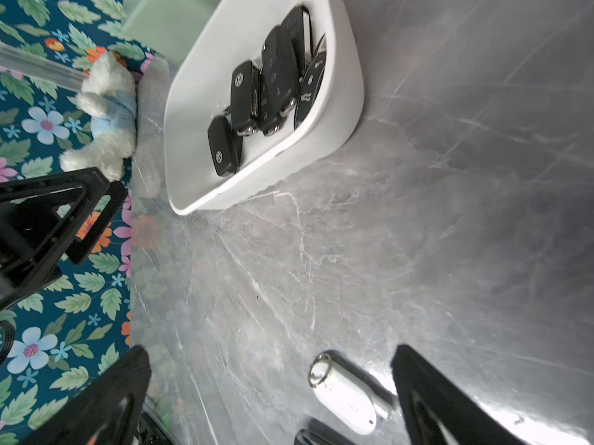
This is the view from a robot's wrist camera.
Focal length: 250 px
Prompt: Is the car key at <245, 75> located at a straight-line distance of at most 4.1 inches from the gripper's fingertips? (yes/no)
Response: no

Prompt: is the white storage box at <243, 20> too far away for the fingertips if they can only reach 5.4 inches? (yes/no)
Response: yes

